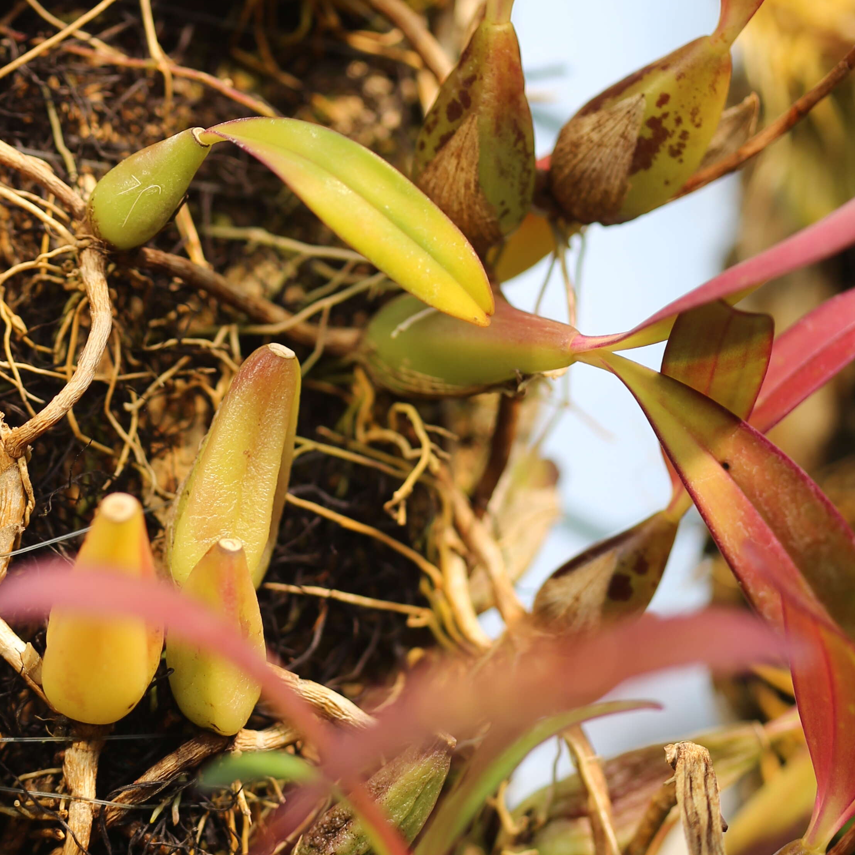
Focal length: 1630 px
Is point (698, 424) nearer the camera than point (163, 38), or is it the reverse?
point (698, 424)
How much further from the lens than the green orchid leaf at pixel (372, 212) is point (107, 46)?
approximately 30 millimeters
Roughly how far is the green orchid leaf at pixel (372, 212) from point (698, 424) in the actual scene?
approximately 35 millimeters
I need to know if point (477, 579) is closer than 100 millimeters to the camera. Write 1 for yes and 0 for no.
0
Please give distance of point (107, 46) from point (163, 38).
approximately 9 millimeters
